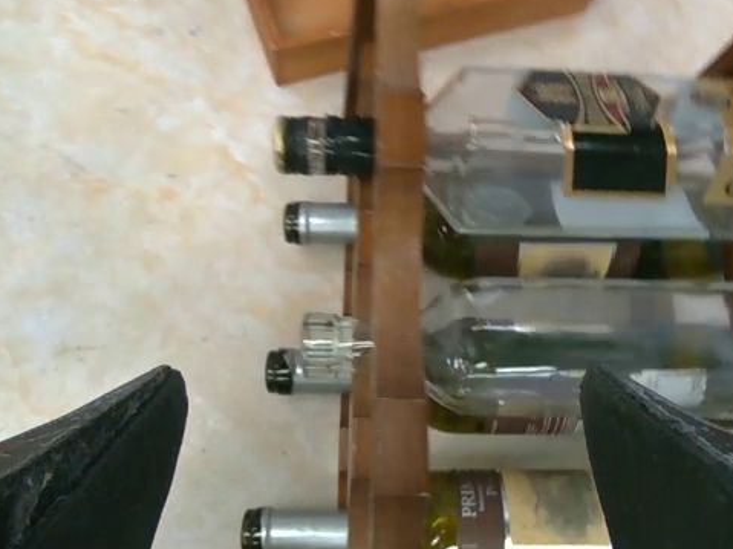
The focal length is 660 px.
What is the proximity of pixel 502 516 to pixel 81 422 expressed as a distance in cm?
29.5

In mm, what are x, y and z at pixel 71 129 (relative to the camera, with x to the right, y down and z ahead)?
(-205, -101, 473)

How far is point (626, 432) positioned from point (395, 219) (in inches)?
4.42

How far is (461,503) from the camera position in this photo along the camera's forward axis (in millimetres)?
361

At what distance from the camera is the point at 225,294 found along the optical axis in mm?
452

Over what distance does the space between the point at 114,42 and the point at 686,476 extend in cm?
50.2

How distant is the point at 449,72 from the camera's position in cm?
50.9

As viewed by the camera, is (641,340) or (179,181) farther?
(179,181)

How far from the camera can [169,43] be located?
1.627 feet

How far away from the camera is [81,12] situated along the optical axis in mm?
497

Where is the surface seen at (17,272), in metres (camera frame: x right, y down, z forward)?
(-0.228, -0.001, 0.445)

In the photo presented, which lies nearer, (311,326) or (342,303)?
(311,326)

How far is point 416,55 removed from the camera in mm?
234

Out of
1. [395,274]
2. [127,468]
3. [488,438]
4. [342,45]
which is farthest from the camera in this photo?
[342,45]

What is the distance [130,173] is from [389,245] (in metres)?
0.314

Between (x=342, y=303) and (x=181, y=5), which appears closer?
(x=342, y=303)

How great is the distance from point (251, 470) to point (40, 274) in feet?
0.623

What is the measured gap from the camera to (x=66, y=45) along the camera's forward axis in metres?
0.489

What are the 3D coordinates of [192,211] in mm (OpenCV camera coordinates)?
(-119, -43, 464)

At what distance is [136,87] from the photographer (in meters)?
0.485

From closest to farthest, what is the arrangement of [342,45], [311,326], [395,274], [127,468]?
[127,468], [395,274], [311,326], [342,45]

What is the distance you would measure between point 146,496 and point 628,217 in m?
0.258

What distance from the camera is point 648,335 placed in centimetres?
33.6
